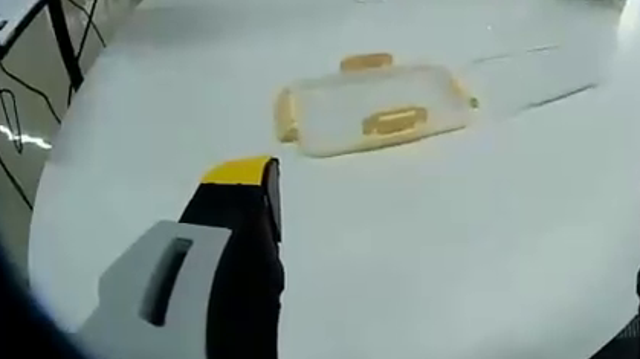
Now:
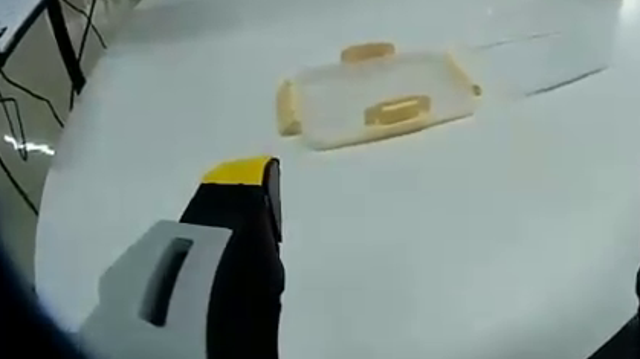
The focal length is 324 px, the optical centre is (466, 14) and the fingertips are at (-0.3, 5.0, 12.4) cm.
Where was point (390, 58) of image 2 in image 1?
[387, 69]
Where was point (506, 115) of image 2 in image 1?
[503, 127]
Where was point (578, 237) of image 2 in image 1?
[573, 245]
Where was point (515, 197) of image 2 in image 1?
[510, 208]
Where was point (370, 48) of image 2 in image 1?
[368, 58]
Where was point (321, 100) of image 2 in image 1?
[319, 109]
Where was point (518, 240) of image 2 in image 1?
[513, 249]
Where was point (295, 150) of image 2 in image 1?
[293, 156]
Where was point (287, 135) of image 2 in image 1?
[285, 141]
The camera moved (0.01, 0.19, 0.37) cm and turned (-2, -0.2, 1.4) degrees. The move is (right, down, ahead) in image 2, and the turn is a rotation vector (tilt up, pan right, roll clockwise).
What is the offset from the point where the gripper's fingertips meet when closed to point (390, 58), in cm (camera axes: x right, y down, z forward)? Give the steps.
Match in image 1: (387, 69)
Lens distortion: small
Without the rotation = (387, 69) rotated by (2, 0.2, -1.4) degrees = (390, 59)
Parallax in y = 59 - 58 = 1 px, too small to triangulate
Depth by eye ≈ 35.8 cm
Right of the camera ≈ -8.6 cm
Down from the camera ≈ 5.0 cm
From the fingertips = (right, down, depth) - fingertips = (-8.6, 5.0, 35.8) - (-0.3, 5.0, 12.4) = (-8.3, 0.0, 23.4) cm
Between the fingers? no
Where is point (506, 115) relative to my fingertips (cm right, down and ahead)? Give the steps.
Match in image 1: (503, 127)
Lens distortion: small
Without the rotation = (503, 127) rotated by (2, 0.2, -1.4) degrees = (506, 114)
Parallax in y = 114 - 115 = -1 px, too small to triangulate
Depth by eye ≈ 31.4 cm
Right of the camera ≈ 4.1 cm
Down from the camera ≈ 10.1 cm
From the fingertips = (right, down, depth) - fingertips = (4.1, 10.1, 31.4) - (-0.3, 5.0, 12.4) = (4.4, 5.1, 19.0) cm
Between the fingers? no
